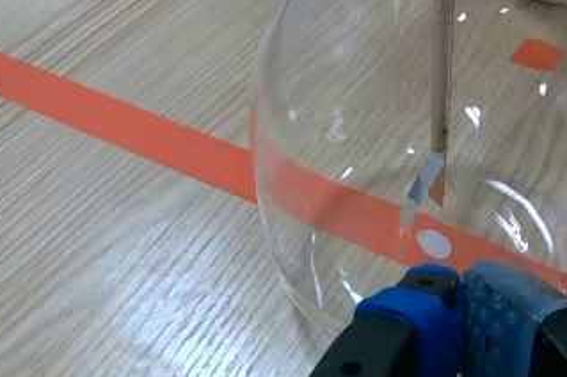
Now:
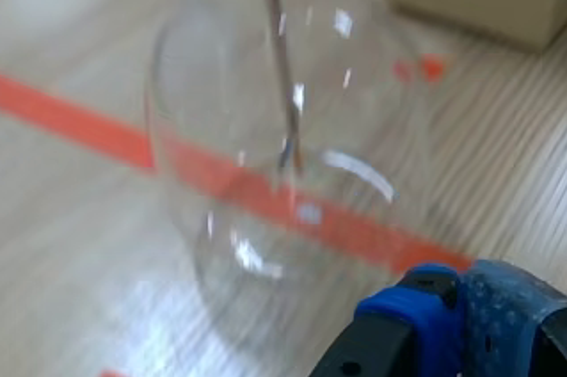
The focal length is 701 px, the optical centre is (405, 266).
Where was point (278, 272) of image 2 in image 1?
hidden
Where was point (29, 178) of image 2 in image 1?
[70, 199]
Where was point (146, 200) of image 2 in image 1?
[221, 227]
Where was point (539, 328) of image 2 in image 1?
on the gripper
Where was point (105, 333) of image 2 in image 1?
out of view
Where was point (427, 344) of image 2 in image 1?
on the gripper
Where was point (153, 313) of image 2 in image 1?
out of view
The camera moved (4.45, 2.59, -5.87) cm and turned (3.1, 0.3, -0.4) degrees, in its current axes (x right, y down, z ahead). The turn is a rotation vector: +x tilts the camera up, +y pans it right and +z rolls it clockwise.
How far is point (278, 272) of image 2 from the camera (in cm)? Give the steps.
Match in image 1: hidden, so can't triangulate
Estimated depth ≈ 25.2 cm
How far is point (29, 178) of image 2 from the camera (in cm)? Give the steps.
Match in image 1: (70, 199)
Lens distortion: small
Without the rotation = (70, 199) rotated by (-3.1, -0.3, 0.4) degrees = (67, 235)
Shift in y = 235 - 178 = 57 px
Pixels from centre = 235 - 266 = -31 px
Depth = (focal length * move down - pixels from centre * move ahead) / shift = (701 * 2.59 - (-31) * (-5.87)) / 57 = (1815.59 - 181.97) / 57 = 1633.62 / 57 = 28.7 cm
